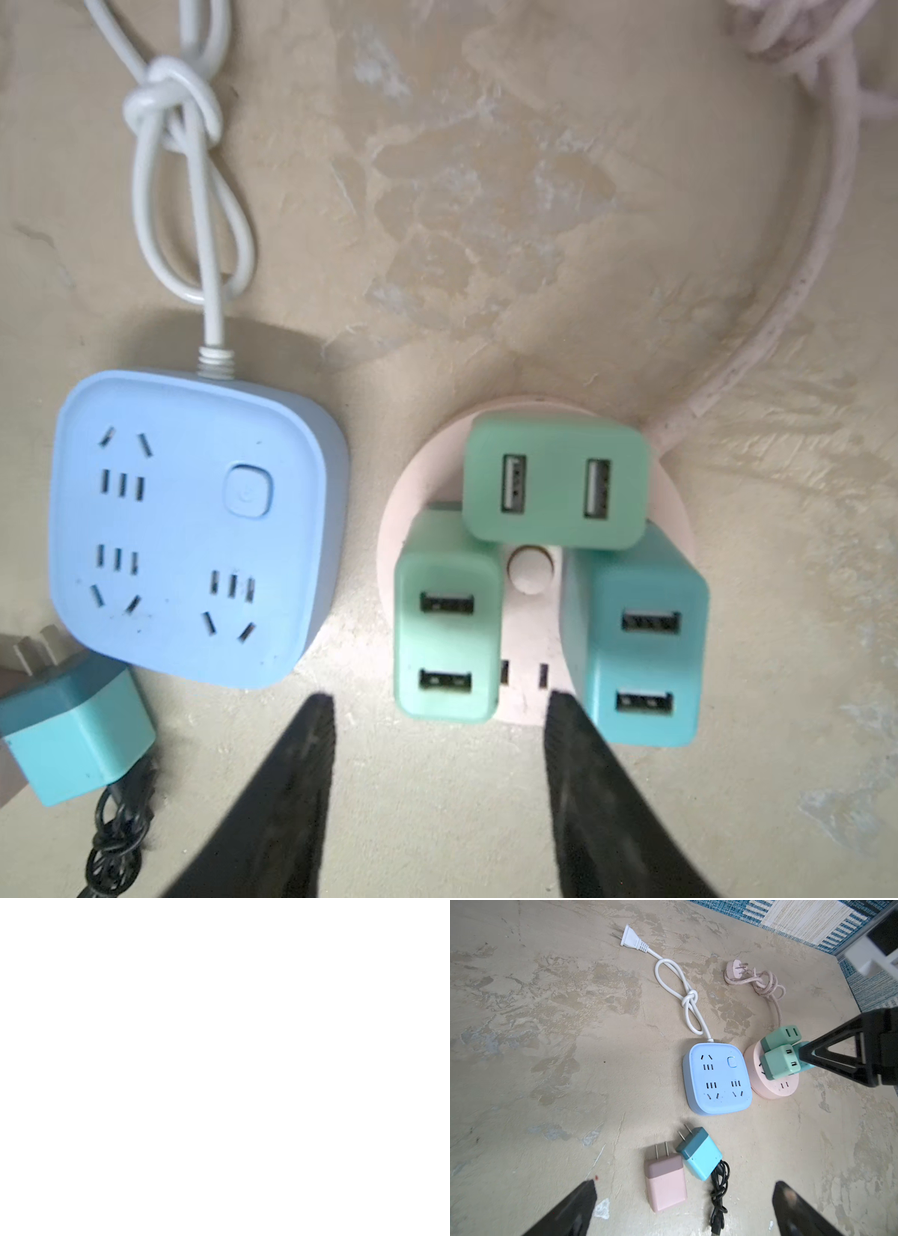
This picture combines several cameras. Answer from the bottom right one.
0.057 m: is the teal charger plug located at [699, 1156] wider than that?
no

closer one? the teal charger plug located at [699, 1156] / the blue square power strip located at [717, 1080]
teal charger plug

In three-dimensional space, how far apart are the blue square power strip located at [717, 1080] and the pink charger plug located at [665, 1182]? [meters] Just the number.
0.135

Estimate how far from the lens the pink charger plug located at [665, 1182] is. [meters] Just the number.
0.205

